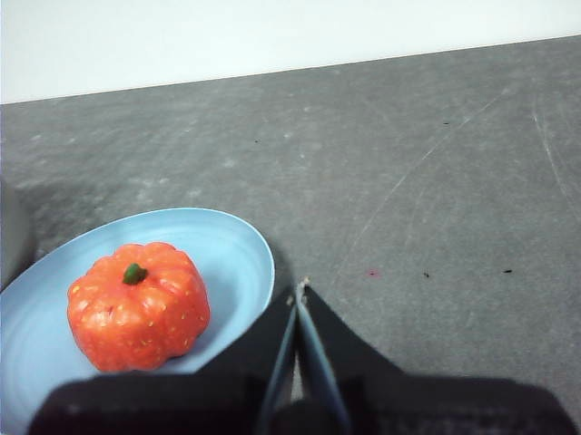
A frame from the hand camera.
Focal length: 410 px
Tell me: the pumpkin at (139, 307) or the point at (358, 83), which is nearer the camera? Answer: The pumpkin at (139, 307).
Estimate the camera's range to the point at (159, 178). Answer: 0.465 m.
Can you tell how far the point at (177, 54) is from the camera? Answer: 0.745 m.
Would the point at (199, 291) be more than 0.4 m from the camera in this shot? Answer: Nope.
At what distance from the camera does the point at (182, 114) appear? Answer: 0.628 m.
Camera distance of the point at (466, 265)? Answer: 0.286 m.
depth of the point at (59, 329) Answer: 0.291 m.
